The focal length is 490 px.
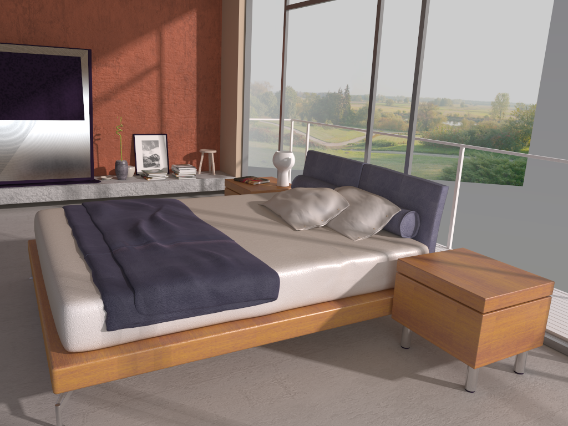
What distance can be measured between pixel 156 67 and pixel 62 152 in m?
1.70

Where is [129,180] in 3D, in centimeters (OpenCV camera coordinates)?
(-199, -42, 633)

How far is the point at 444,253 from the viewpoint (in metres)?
3.05

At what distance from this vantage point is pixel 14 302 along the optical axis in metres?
3.39

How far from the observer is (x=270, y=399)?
8.09 ft

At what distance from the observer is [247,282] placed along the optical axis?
252cm

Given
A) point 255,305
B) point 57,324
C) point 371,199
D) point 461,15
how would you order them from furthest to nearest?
point 461,15, point 371,199, point 255,305, point 57,324

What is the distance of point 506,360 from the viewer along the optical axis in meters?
2.94

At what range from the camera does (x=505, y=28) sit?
2094 cm

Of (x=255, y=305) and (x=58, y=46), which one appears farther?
(x=58, y=46)

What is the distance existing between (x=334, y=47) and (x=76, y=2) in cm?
1779

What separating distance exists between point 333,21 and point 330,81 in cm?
258

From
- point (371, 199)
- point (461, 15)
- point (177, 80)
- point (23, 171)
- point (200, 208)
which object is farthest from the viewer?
point (461, 15)

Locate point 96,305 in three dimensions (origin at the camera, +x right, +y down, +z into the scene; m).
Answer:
(-0.84, 0.42, 2.20)

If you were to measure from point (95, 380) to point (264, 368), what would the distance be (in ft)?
3.01

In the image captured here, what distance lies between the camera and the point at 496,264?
2.90 m

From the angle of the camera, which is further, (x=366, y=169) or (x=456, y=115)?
(x=456, y=115)

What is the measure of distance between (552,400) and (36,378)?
8.79ft

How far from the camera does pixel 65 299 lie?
221 cm

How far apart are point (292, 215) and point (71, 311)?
1.75m

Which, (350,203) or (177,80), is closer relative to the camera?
(350,203)

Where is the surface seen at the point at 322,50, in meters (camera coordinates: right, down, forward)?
(1.76, -7.43, 22.46)

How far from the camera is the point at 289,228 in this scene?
3.43m
